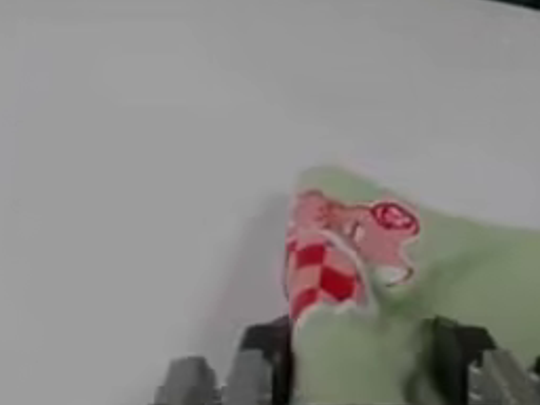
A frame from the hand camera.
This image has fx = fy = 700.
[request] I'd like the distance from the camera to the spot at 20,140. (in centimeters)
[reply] Around 30cm.
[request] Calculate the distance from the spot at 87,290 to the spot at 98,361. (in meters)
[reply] Best guess: 0.03m.
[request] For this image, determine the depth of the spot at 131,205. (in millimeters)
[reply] The camera is 285mm from the spot at 131,205.
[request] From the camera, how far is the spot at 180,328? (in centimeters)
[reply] Roughly 24cm.
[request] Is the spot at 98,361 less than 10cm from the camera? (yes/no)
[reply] No
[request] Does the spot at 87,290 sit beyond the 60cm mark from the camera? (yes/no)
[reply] No
